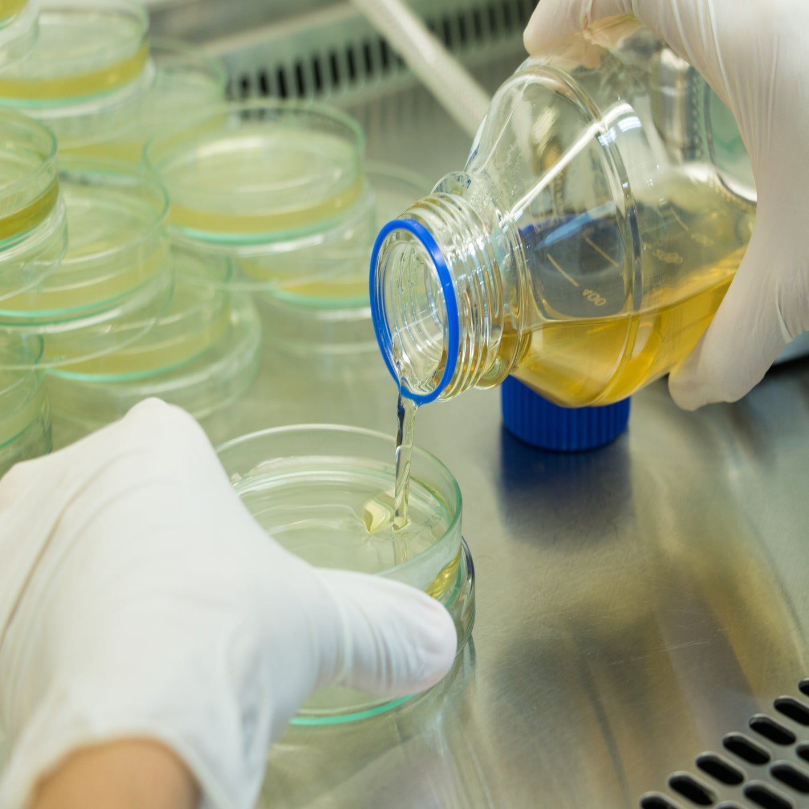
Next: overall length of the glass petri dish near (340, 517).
9.9 centimeters.
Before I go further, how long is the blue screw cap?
4.6 centimeters.
